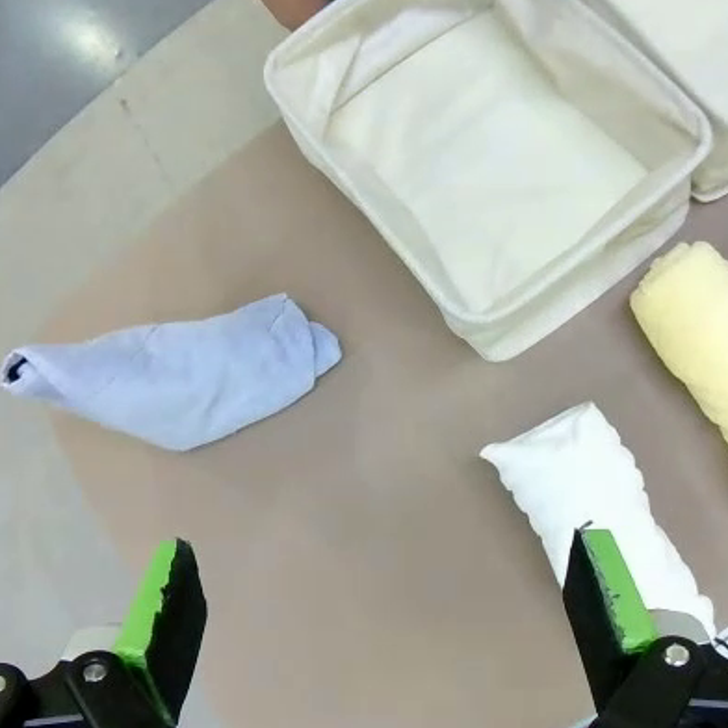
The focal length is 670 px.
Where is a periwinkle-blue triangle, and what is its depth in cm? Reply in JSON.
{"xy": [171, 374], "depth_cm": 49.1}
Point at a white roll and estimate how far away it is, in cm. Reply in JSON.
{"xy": [589, 493], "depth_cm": 44.5}
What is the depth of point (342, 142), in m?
0.575
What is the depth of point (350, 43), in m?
0.535
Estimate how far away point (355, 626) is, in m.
0.547
